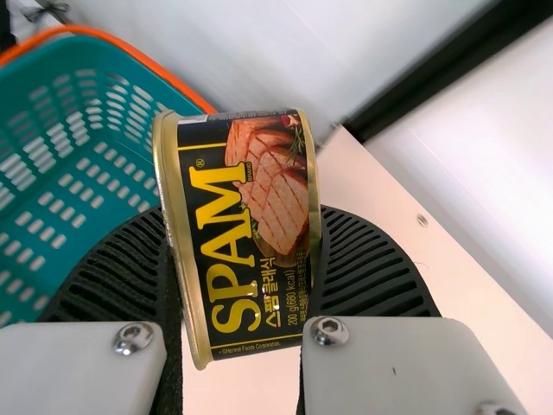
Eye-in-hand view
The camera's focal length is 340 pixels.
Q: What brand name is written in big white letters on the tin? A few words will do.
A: SPAM, but the letters are yellow.
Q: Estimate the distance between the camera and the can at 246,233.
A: 10.6 centimetres
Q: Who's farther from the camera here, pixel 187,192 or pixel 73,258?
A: Pixel 73,258
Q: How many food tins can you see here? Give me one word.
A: One
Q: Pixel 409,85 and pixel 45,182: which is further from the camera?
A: Pixel 45,182
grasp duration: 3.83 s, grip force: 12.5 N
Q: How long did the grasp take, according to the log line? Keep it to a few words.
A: 3.83 s
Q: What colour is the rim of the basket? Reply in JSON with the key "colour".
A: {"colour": "orange"}
